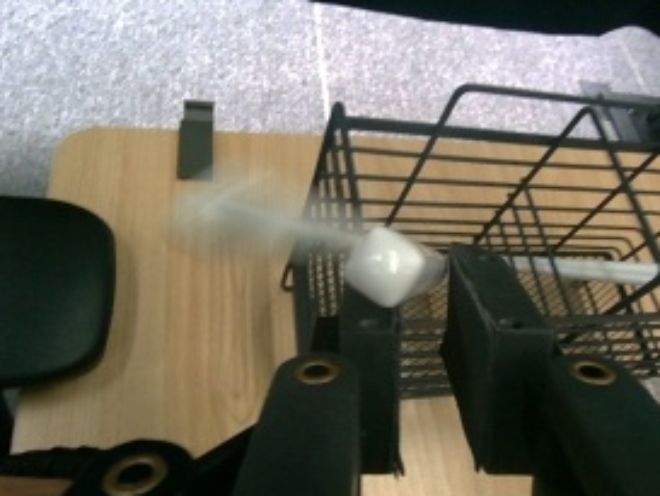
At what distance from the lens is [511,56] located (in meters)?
1.477

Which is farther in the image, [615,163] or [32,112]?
[32,112]

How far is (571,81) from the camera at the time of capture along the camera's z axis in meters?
1.484

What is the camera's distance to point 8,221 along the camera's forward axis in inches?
10.37

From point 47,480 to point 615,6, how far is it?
1.455 metres

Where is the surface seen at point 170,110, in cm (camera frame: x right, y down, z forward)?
(-33.5, -29.2, 115.0)

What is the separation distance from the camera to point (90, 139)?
324mm

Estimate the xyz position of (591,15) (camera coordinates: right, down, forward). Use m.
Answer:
(0.638, -0.567, 1.235)

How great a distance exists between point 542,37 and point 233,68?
0.947 meters

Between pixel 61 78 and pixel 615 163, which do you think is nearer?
pixel 615 163

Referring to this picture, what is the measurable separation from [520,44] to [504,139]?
4.918 feet

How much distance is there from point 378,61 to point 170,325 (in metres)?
1.213

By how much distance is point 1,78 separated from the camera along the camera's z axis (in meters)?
1.110

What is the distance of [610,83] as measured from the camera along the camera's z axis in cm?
151.6

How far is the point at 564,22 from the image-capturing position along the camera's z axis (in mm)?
1248

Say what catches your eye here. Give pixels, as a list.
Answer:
- small squarish white block [385, 267]
- wire basket [588, 199]

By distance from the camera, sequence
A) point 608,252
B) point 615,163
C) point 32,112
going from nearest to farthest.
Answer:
point 615,163, point 608,252, point 32,112

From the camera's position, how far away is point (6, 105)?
1.080 meters
